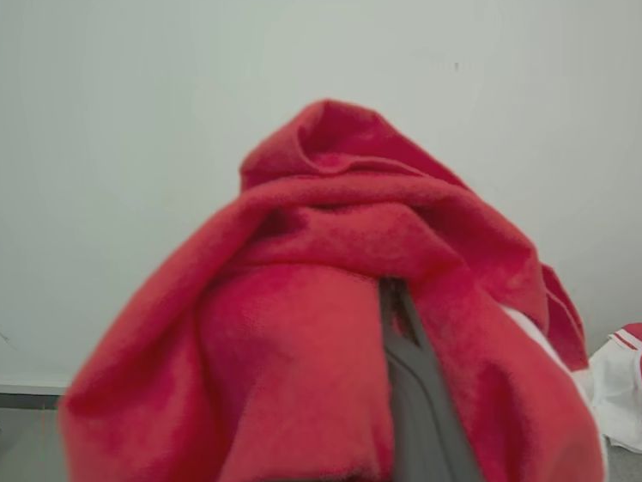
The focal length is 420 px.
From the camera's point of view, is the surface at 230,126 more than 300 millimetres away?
yes
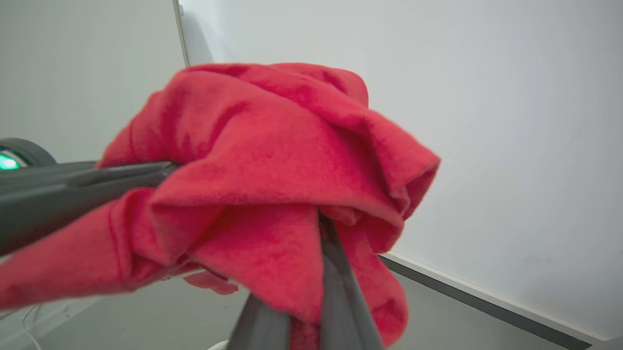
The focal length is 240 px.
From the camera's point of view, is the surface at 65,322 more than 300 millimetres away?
yes
